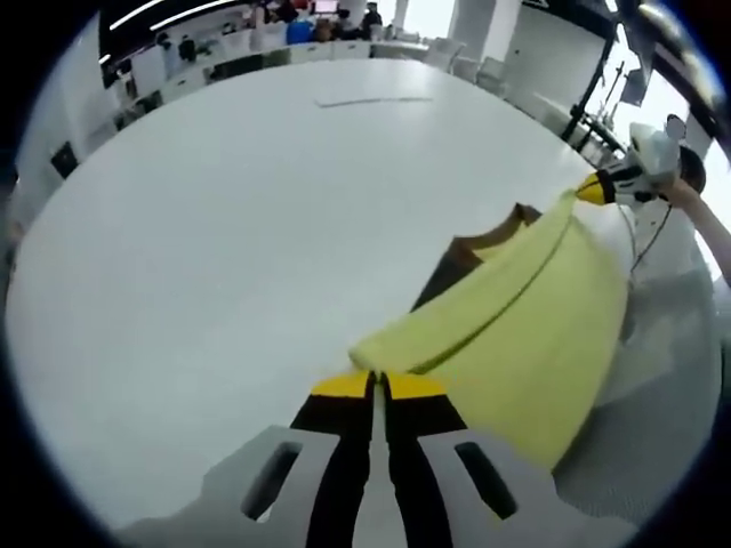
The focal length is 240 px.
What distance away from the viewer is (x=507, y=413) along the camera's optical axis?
13.0cm

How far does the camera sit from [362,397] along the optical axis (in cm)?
8.4

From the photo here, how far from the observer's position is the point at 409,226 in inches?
8.57

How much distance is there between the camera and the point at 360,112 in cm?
36.0

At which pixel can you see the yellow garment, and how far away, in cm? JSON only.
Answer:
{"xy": [520, 332], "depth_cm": 16.6}

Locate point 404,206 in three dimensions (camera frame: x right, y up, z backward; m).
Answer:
(0.029, 0.062, -0.233)

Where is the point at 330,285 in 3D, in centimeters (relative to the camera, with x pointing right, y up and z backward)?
(-3.3, -1.3, -17.7)

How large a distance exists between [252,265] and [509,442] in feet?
0.778

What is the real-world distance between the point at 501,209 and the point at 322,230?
20.5cm

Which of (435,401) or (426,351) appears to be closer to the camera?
(435,401)

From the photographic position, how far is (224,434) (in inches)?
4.19

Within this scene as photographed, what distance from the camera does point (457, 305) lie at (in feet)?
0.564

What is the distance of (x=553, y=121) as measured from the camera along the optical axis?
1.363 metres

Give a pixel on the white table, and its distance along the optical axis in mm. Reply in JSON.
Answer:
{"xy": [206, 228], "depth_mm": 192}

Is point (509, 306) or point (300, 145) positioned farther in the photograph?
point (300, 145)

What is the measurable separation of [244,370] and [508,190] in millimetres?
352

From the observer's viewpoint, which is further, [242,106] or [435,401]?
[242,106]

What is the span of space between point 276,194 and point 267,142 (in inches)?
5.07

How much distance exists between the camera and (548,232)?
0.237 m
